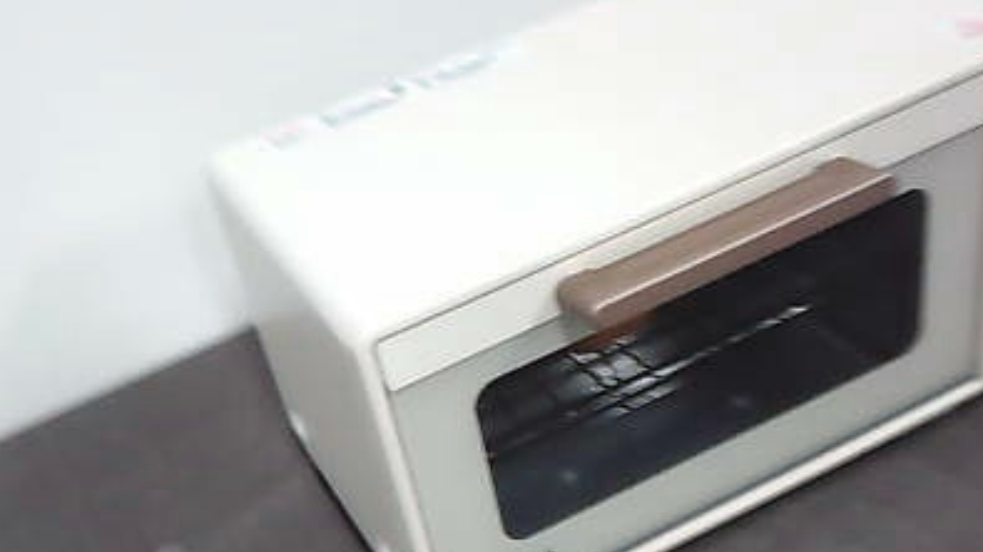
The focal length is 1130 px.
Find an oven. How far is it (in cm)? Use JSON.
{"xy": [675, 259], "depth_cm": 41.4}
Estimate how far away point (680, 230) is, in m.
0.43
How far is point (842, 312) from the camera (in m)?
0.51
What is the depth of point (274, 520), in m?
0.64
